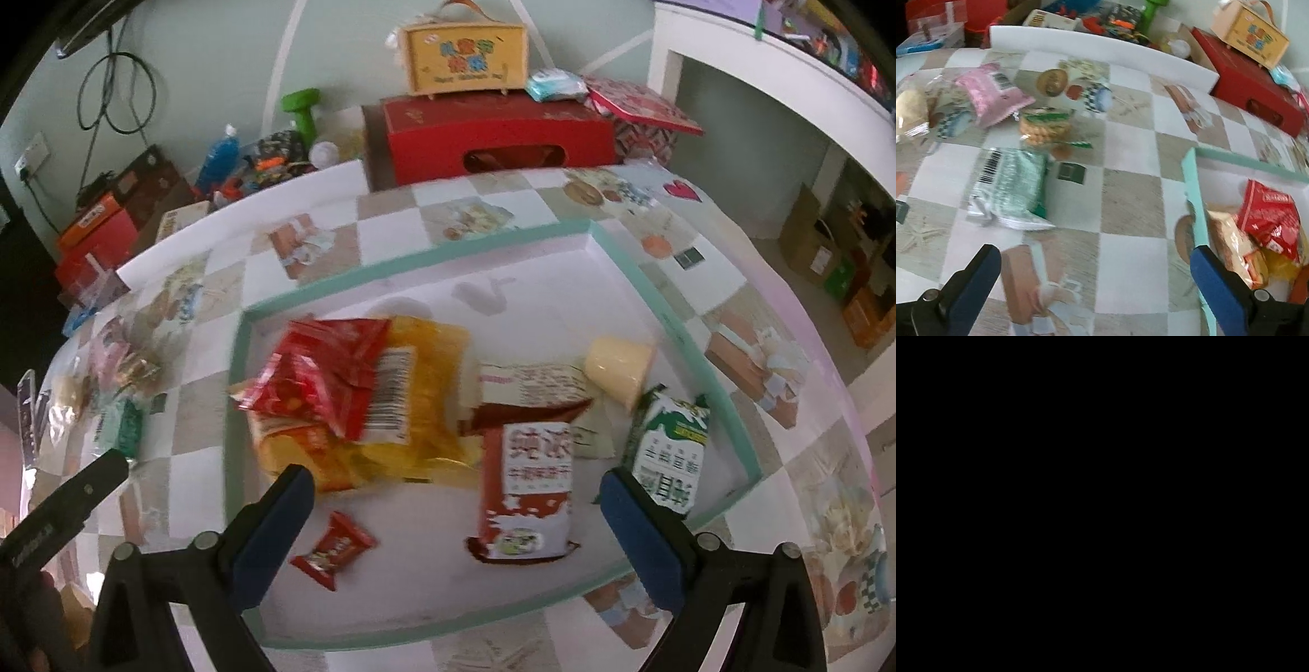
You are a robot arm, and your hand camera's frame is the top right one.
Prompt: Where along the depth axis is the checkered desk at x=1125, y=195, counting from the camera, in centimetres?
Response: 21.2

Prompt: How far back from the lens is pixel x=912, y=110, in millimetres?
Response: 166

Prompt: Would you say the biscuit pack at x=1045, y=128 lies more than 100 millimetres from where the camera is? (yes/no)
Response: Yes

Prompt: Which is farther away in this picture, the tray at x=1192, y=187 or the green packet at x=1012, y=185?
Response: tray

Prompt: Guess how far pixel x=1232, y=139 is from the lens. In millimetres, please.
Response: 302

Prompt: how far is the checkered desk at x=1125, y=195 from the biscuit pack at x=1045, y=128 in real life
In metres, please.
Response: 0.095

